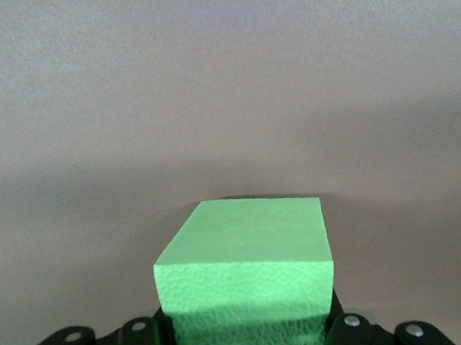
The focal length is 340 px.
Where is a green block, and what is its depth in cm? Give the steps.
Location: (244, 274)
Edge pixels: (156, 285), (332, 285)
Span in the image = 332 − 156 = 176 px
True span ≈ 5.9 cm
Depth = focal length × true span ÷ span in the image = 340 × 5.9 ÷ 176 = 11.4 cm
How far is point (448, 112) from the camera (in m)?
0.173
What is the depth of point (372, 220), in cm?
18.5
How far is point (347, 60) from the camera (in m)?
0.164
